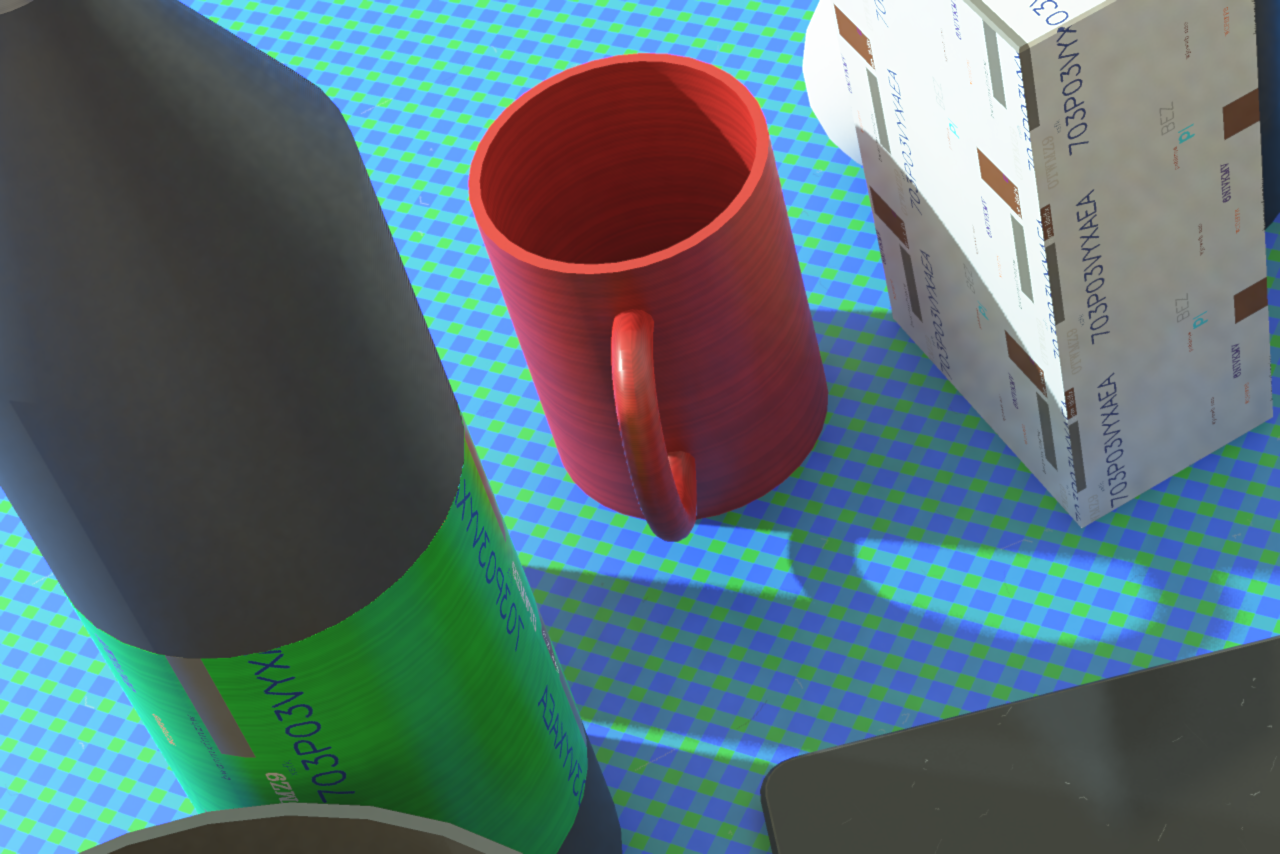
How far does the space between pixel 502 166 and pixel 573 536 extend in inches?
4.02

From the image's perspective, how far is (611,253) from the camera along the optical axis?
757 millimetres

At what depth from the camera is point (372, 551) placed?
531 mm

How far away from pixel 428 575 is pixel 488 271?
27.2cm

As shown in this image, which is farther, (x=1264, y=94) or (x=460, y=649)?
(x=1264, y=94)

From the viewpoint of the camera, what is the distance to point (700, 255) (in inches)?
26.18

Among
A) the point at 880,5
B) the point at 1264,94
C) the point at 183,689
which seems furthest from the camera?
the point at 1264,94

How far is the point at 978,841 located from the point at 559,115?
0.214 meters

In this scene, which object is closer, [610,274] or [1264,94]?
[610,274]

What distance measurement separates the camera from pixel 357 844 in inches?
22.17

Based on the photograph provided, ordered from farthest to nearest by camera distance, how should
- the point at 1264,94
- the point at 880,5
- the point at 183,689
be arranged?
the point at 1264,94 > the point at 880,5 > the point at 183,689

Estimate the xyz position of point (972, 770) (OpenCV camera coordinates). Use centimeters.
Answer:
(7.9, 8.1, 65.9)

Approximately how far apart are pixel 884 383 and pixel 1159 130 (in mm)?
150

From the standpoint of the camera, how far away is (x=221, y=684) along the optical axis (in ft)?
1.785

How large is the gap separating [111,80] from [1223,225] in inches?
11.69

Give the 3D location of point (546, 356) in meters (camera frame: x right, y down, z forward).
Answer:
(-0.024, -0.018, 0.700)

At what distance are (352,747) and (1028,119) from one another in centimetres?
19.6

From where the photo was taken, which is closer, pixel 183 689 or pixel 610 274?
pixel 183 689

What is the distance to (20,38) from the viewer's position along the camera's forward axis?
45.3 cm

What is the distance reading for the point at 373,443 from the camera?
1.696 feet

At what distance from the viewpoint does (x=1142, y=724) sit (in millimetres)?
658

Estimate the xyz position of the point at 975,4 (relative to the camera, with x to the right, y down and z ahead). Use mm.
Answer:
(72, -90, 594)

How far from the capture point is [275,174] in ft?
1.584
